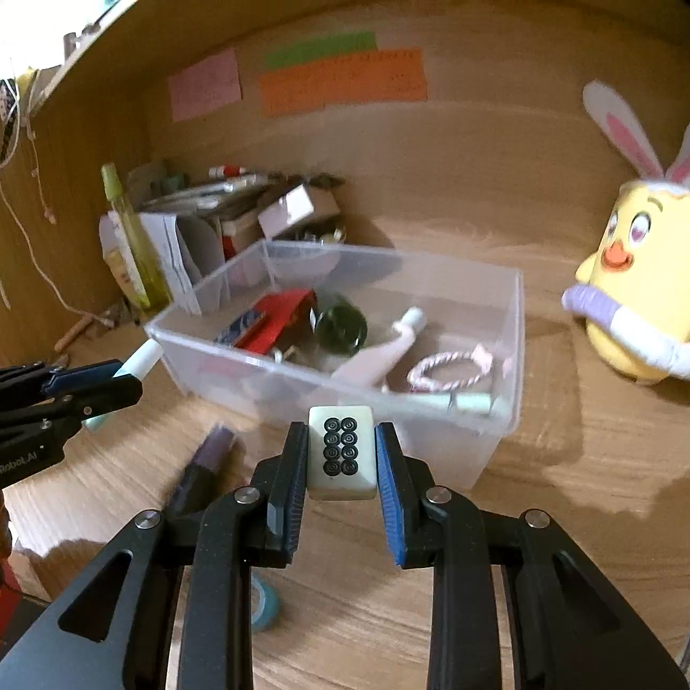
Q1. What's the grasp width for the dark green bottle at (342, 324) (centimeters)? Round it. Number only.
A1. 4

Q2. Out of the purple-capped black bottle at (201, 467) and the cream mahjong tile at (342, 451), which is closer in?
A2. cream mahjong tile

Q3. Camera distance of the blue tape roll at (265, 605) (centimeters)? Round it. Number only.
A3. 12

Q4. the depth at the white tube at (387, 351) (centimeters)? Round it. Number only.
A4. 26

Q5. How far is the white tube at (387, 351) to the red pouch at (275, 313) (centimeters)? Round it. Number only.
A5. 11

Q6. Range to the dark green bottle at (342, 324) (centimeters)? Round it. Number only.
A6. 25

